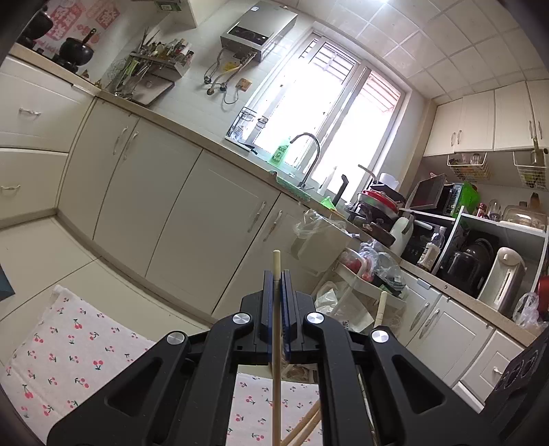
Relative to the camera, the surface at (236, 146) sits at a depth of 52.5 in.
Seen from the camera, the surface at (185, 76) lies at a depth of 46.3 in.
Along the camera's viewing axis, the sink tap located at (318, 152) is 49.8 in out.
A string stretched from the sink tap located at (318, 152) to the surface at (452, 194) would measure 37.3 in.
